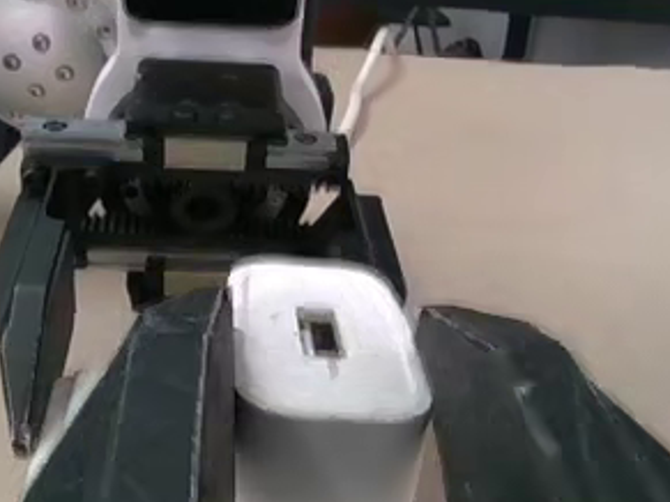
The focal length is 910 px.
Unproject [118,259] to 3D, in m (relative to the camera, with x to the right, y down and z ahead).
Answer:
(-0.052, 0.002, 0.214)

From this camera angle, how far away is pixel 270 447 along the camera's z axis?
9.4cm

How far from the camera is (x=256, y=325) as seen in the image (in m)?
0.104

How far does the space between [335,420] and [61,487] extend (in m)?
0.034

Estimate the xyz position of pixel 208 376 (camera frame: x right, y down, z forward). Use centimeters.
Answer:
(-1.1, 1.1, 7.8)

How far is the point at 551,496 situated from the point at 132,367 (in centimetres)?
3.6

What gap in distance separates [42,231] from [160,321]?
0.111 metres

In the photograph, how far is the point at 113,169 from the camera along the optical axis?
7.95 inches

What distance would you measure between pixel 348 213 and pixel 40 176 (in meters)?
0.071

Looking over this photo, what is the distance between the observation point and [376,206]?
0.217m

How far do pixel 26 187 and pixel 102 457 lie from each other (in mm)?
149

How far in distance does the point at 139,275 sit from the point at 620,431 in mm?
168

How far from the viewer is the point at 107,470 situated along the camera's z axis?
0.210 feet

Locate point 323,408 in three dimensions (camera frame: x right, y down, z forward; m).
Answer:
(-0.001, 0.016, 0.092)

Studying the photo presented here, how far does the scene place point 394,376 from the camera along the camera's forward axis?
99 mm

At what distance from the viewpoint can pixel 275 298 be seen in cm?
11.0

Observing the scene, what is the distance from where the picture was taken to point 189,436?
67 mm

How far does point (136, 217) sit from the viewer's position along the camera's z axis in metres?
0.214
